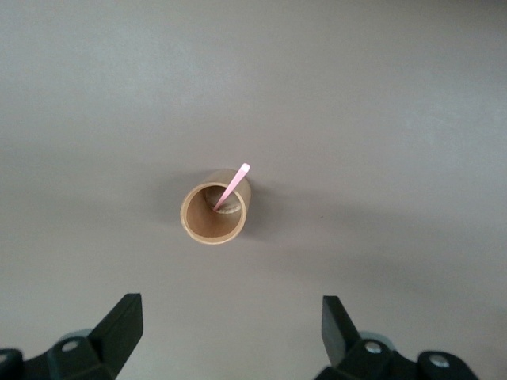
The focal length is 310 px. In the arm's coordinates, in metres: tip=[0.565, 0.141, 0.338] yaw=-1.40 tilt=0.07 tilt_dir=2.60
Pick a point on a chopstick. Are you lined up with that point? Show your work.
Chopstick: pixel (231, 186)
Going straight down, the gripper lands at: (256, 192)
Gap right in the image ≈ -0.024 m
Gap up in the image ≈ 0.031 m
Image right, in the arm's axes = (cos(yaw), sin(yaw)) = (cos(-1.40), sin(-1.40)) = (0.170, -0.985)
Image up, in the arm's axes = (-sin(yaw), cos(yaw)) = (0.985, 0.170)
Move = gap right × image right + gap up × image up = -0.024 × (0.170, -0.985) + 0.031 × (0.985, 0.170) = (0.026, 0.029) m
New position = tip + move = (0.565, 0.141) + (0.026, 0.029) = (0.591, 0.170) m
Length of the move = √(0.026² + 0.029²) = 0.039 m
Lined up (within 0.02 m)? 0.039 ≥ 0.02, so no
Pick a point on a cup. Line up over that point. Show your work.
Cup: pixel (212, 214)
Going straight down, the gripper lands at: (256, 192)
Gap right in the image ≈ -0.067 m
Gap up in the image ≈ -0.029 m
Image right, in the arm's axes = (cos(yaw), sin(yaw)) = (cos(-1.40), sin(-1.40)) = (0.170, -0.985)
Image up, in the arm's axes = (-sin(yaw), cos(yaw)) = (0.985, 0.170)
Move = gap right × image right + gap up × image up = -0.067 × (0.170, -0.985) + (-0.029) × (0.985, 0.170) = (-0.040, 0.061) m
New position = tip + move = (0.565, 0.141) + (-0.040, 0.061) = (0.525, 0.202) m
Length of the move = √((-0.040)² + 0.061²) = 0.073 m
Lined up already (within 0.02 m)? 0.073 ≥ 0.02, so no
